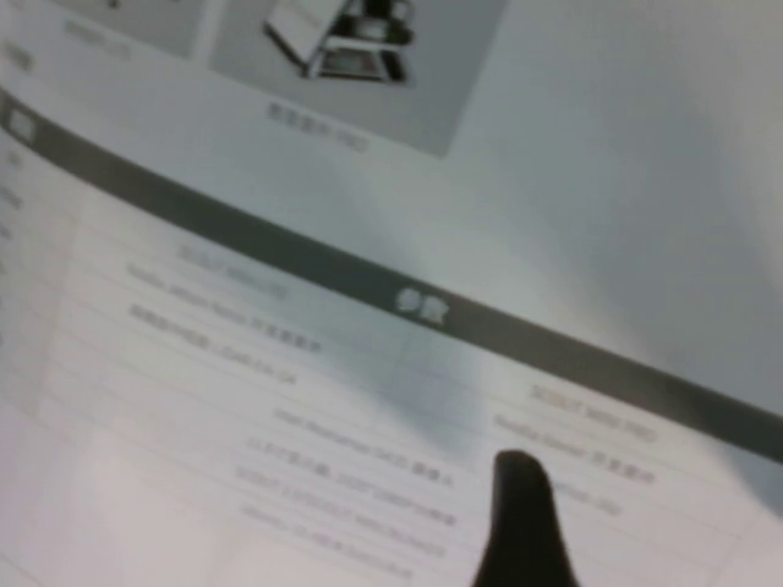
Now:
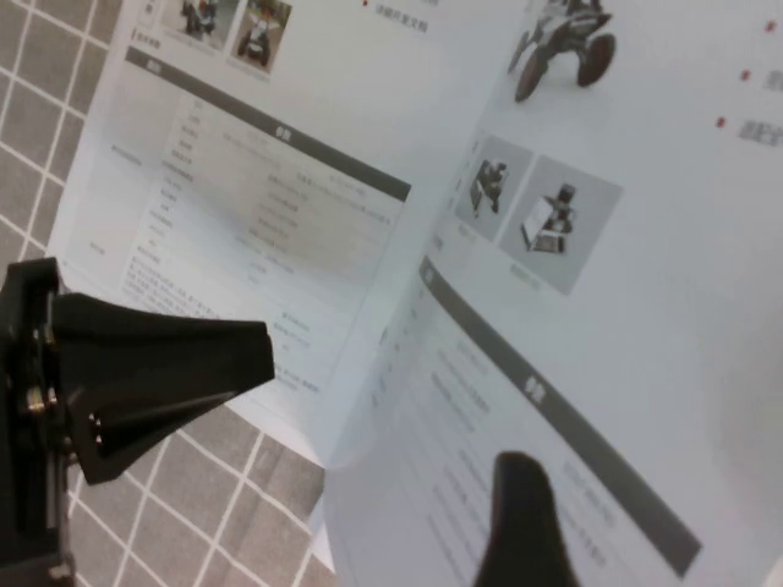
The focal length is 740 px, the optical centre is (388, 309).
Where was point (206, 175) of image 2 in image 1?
out of view
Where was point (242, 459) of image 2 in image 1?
out of view
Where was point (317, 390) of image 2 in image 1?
out of view
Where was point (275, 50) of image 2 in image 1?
out of view
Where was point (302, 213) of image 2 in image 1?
out of view
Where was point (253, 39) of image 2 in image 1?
out of view
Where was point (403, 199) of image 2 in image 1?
out of view
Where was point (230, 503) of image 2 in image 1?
out of view
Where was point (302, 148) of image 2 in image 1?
out of view
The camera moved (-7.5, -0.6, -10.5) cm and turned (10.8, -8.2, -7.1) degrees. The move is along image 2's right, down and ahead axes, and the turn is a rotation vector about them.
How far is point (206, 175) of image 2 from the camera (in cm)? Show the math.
Same point in image 1: out of view, so can't triangulate
Depth ≈ 34.5 cm
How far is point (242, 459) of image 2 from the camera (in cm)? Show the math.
Same point in image 1: out of view, so can't triangulate
Depth ≈ 35.7 cm
